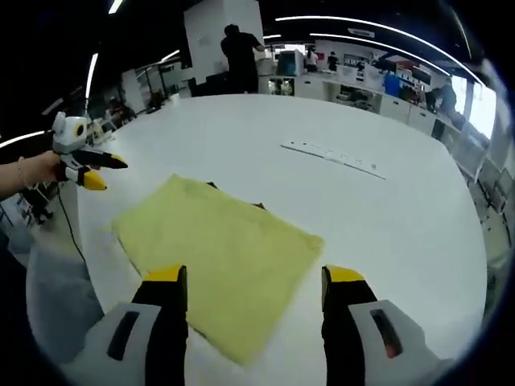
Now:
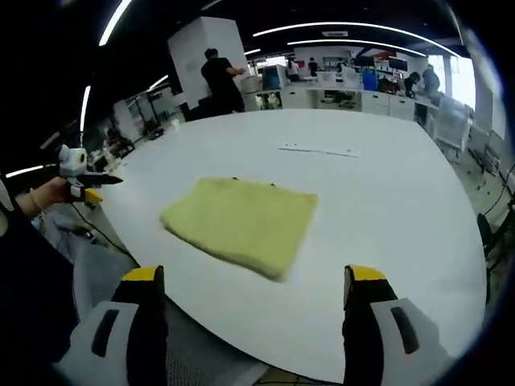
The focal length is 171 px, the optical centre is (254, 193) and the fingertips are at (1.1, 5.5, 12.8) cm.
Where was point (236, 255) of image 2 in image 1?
[195, 313]
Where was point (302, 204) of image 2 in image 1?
[298, 251]
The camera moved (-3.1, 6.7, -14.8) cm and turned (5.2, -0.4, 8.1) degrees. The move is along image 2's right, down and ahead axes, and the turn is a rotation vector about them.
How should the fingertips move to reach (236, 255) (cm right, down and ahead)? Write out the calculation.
Same point in image 1: (195, 313)
Lens distortion: too large to triangulate
Depth by eye ≈ 30.4 cm
Right of the camera ≈ -3.3 cm
Down from the camera ≈ 11.5 cm
Offset = (right, down, depth) - fingertips = (-3.3, 11.5, 30.4) - (1.1, 5.5, 12.8) = (-4.4, 6.0, 17.6) cm
If I closed now, would that point be between the fingertips? no
